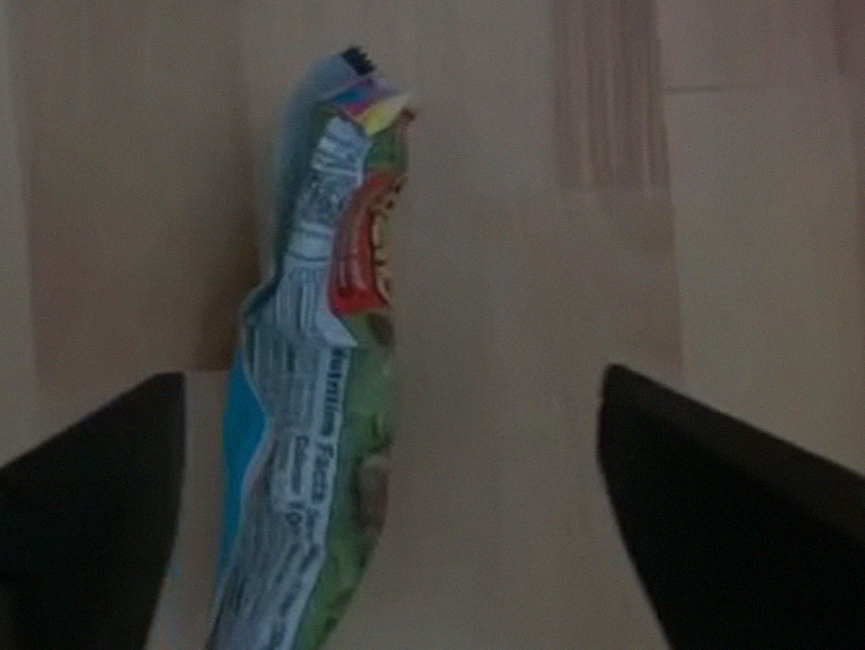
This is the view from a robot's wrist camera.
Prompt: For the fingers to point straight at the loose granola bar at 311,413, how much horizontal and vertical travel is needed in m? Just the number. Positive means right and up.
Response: (-0.010, -0.018)

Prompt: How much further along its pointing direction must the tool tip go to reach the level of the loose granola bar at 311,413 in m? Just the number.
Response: 0.028

